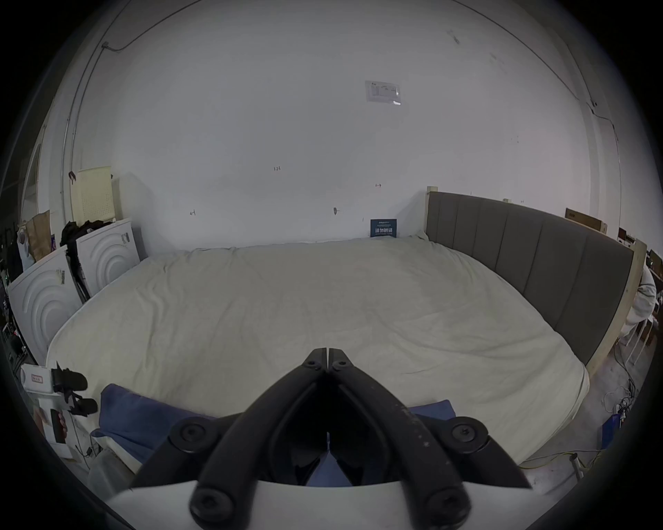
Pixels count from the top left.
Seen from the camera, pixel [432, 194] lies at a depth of 1018 mm.
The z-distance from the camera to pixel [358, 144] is 1016 mm.
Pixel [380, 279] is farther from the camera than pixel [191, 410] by 434 mm.
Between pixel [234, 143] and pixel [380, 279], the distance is 1143 mm.
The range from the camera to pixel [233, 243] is 1197 mm.
